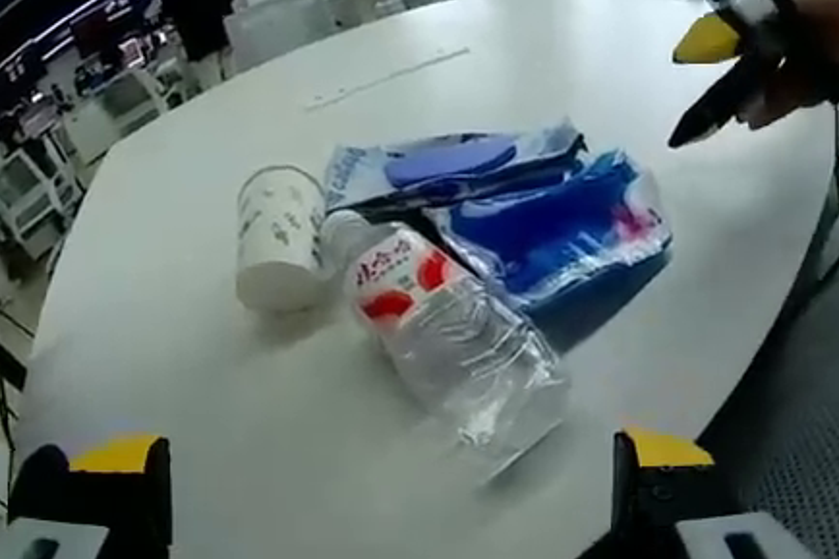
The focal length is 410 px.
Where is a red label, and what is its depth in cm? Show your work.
Pixel: (405, 275)
Edges: (358, 304), (432, 248)
Size in the image = √((432 - 358)² + (304 - 248)²) = 93 px
Physical size ≈ 4.4 cm
Distance from the camera = focal length × physical size / size in the image = 410 × 4.4 / 93 = 19.4 cm
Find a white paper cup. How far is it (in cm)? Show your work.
Pixel: (279, 238)
Edges: (238, 239), (321, 239)
Size in the image = 321 - 238 = 83 px
Physical size ≈ 5.2 cm
Distance from the camera = focal length × physical size / size in the image = 410 × 5.2 / 83 = 25.7 cm
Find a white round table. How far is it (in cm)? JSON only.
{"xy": [341, 517], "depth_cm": 16.1}
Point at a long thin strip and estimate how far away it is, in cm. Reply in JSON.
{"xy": [391, 76], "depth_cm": 58.6}
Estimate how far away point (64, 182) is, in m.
2.217
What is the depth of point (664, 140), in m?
0.305
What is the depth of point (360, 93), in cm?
55.6
